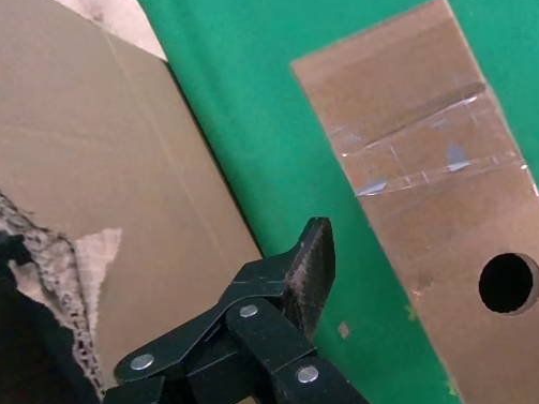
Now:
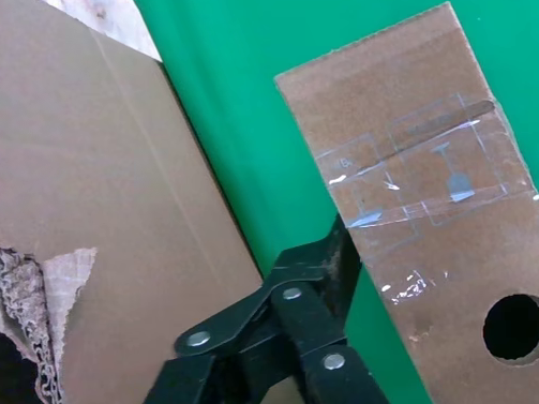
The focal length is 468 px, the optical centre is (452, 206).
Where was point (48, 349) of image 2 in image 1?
[84, 318]
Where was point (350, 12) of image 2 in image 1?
[349, 9]
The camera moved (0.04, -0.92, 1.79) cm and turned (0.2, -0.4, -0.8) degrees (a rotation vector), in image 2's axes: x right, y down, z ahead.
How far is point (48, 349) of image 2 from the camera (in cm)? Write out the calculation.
Match in image 1: (84, 318)
Lens distortion: small
Without the rotation = (84, 318) rotated by (-0.2, 0.4, 0.8) degrees = (87, 314)
Disparity in x = 87 - 48 = 39 px
Pixels from centre = 87 - 452 = -365 px
Depth = (focal length · move right - pixels from centre · move ahead) / disparity = (468 · 0.04 - (-365) · 1.79) / 39 = (18.72 - (-653.35)) / 39 = 672.07 / 39 = 17.2 cm
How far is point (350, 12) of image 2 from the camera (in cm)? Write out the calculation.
Match in image 1: (349, 9)
Lens distortion: small
Without the rotation = (349, 9) rotated by (-0.2, 0.4, 0.8) degrees = (355, 10)
Disparity in x = 355 - 350 = 5 px, too small to triangulate
Depth by eye ≈ 37.4 cm
